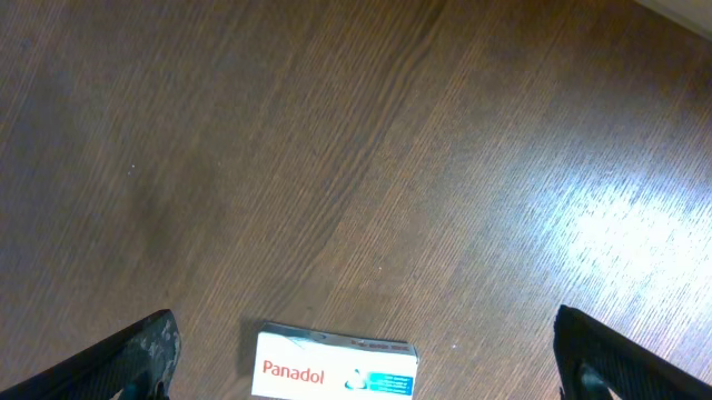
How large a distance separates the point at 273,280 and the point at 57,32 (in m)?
0.269

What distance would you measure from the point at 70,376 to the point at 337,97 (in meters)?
0.252

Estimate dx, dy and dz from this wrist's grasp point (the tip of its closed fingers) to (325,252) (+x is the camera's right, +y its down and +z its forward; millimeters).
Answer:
(-22, 9, 198)

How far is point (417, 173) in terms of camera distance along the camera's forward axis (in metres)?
0.286

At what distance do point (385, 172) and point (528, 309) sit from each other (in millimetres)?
159

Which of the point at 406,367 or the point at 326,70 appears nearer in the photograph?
the point at 406,367

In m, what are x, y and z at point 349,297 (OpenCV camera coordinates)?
(-0.002, 0.080, 0.294)

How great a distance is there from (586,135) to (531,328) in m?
0.159

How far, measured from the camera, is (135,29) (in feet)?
0.948

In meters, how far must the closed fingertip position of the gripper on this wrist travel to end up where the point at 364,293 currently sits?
0.204

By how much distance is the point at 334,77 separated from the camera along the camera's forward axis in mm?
284

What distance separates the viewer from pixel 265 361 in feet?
0.889

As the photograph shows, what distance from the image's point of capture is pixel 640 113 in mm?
276

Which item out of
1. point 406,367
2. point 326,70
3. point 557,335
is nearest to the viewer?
point 557,335

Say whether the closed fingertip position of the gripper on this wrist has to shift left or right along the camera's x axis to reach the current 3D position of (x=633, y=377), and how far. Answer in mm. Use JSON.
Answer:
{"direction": "right", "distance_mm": 51}

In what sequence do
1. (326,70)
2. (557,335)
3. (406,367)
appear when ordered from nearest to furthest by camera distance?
(557,335), (406,367), (326,70)

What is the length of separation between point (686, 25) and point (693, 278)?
194 mm

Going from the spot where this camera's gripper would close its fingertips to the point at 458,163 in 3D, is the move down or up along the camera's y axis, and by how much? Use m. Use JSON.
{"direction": "up", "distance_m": 0.062}

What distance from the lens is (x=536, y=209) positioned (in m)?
0.283

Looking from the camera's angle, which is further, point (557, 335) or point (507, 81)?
point (507, 81)

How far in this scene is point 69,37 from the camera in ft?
0.957

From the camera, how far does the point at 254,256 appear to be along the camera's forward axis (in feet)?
0.971

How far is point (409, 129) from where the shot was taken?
28.4cm

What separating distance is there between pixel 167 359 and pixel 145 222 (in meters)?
0.254

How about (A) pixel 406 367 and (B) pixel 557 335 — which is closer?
(B) pixel 557 335

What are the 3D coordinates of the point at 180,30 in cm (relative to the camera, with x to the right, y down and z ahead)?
(-13.8, -13.5, 28.7)

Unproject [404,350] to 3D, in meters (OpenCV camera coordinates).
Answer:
(0.040, 0.117, 0.276)
